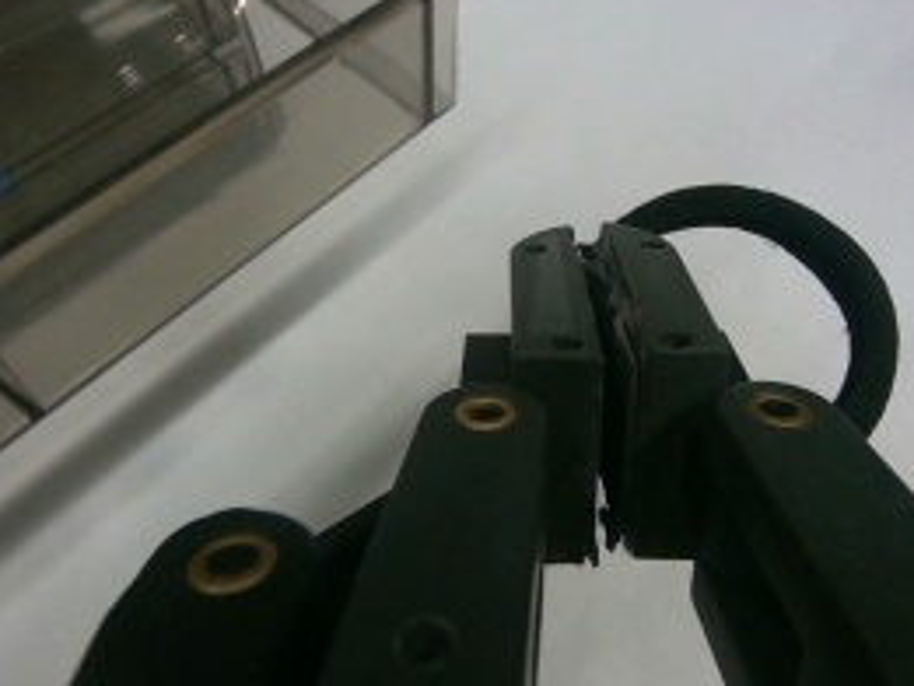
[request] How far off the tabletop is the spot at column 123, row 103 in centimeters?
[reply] 4.2 centimeters
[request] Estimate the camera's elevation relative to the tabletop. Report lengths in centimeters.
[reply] 16.2 centimeters
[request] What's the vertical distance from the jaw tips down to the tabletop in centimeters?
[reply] 6.4 centimeters
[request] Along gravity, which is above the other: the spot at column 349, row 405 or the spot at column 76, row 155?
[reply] the spot at column 76, row 155
